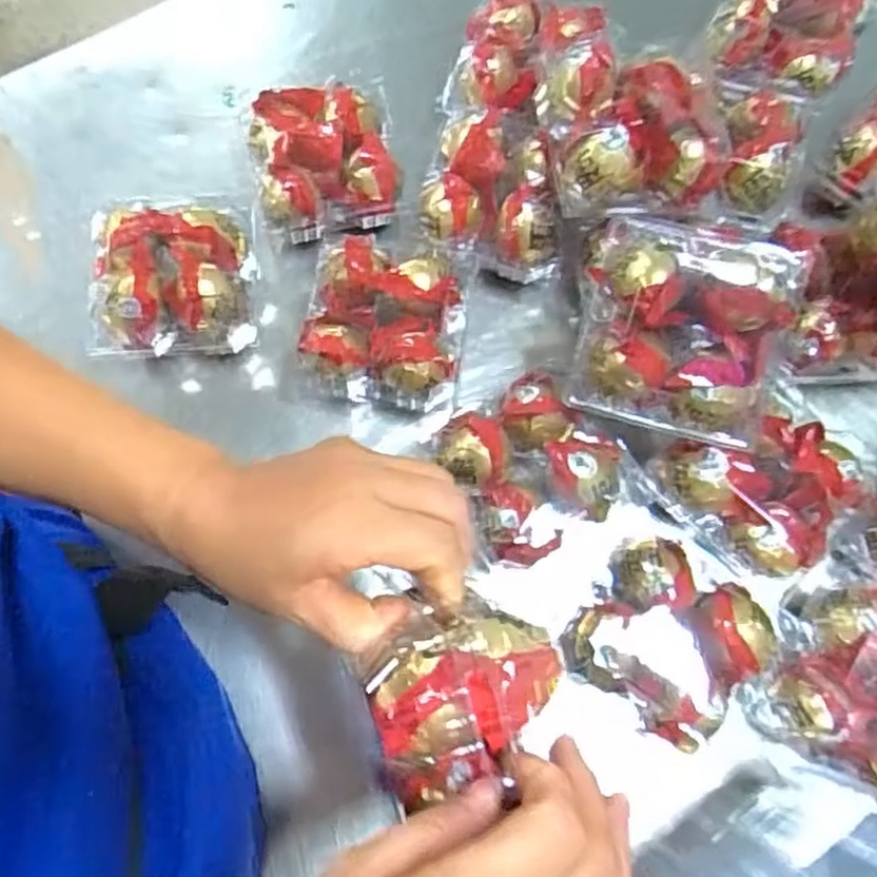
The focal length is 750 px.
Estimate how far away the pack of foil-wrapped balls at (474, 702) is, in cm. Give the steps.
Edges: (529, 623), (404, 812)
Physical span ≈ 8.2 cm
Apparent span = √((529 − 404)² + (812 − 623)²) = 227 px
Distance from the camera = focal length × physical span ÷ apparent span = 750 × 8.2 ÷ 227 = 27.1 cm
